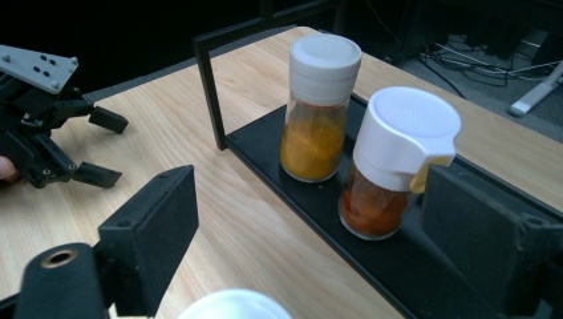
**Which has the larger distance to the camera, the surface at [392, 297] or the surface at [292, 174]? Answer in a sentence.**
Between the surface at [392, 297] and the surface at [292, 174], the greater distance from the camera belongs to the surface at [292, 174].

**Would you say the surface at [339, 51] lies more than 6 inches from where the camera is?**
Yes.

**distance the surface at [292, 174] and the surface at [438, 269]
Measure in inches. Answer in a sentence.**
The Euclidean distance from the surface at [292, 174] to the surface at [438, 269] measures 6.2 inches.

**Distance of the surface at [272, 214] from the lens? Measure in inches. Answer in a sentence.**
From the viewpoint of this photo, the surface at [272, 214] is 11.8 inches away.

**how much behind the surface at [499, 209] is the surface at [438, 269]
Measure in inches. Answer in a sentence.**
The surface at [438, 269] sits deeper in the scene than the surface at [499, 209], by 7.1 inches.

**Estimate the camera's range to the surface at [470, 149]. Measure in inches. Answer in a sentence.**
The surface at [470, 149] has a depth from the camera of 14.6 inches.

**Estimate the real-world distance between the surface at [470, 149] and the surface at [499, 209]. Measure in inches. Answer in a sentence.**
The surface at [499, 209] lies at a distance from the surface at [470, 149] of about 14.2 inches.

